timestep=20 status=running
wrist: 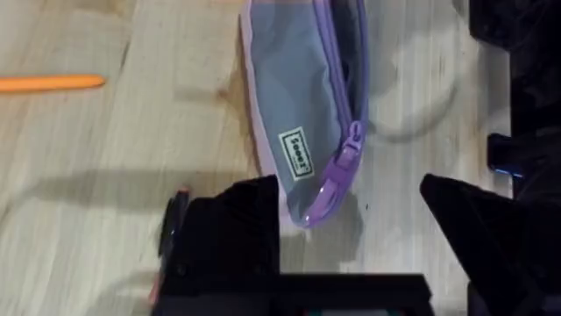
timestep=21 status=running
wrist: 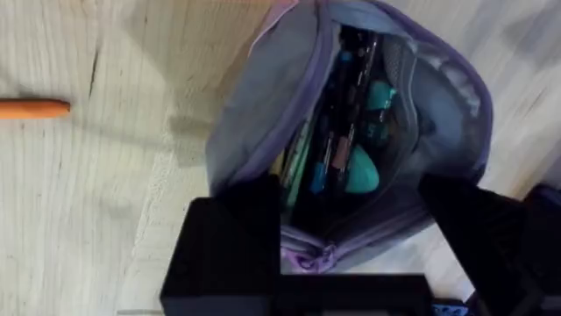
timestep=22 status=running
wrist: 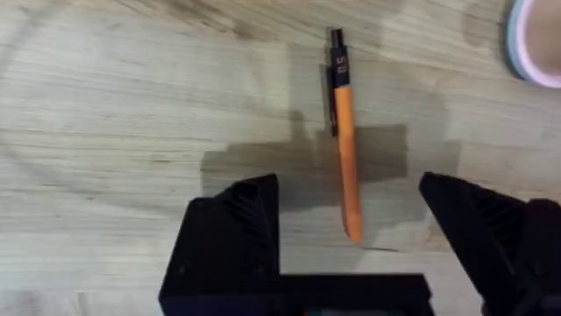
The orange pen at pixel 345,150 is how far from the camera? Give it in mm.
Roughly 209 mm.

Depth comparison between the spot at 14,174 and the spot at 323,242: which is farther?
The spot at 323,242.

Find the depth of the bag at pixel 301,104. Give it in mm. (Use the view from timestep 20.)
Roughly 244 mm.

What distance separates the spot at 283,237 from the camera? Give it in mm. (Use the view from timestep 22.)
Roughly 229 mm.

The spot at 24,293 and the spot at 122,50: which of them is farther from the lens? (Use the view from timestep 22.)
The spot at 24,293.

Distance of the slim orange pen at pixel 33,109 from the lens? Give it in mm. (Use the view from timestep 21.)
Roughly 188 mm.

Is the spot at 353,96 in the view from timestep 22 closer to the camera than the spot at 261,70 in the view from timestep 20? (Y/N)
Y.

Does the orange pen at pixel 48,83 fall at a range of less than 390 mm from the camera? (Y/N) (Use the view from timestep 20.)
Y.

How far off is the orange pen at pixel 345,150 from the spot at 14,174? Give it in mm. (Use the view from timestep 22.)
Roughly 201 mm.

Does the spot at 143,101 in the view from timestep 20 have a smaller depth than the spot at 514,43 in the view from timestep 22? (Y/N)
N.

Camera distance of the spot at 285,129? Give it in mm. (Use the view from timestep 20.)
Roughly 252 mm.

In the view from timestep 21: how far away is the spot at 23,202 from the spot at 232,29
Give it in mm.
Roughly 186 mm.

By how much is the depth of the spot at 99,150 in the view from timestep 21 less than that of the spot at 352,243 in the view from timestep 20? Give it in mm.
98 mm.

